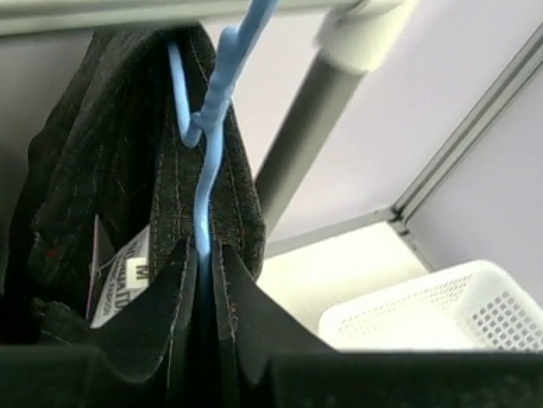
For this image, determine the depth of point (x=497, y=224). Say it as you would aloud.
Eight hundred ninety-four millimetres.
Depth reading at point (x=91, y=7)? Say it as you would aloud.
One hundred eight millimetres.
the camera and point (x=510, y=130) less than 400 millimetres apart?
No.
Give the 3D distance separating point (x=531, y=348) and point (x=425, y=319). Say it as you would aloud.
One hundred thirty-eight millimetres.
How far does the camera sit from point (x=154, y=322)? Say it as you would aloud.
Ninety millimetres.
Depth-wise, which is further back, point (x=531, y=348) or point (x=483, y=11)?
Point (x=531, y=348).
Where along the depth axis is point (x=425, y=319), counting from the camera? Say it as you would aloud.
Eight hundred eight millimetres.
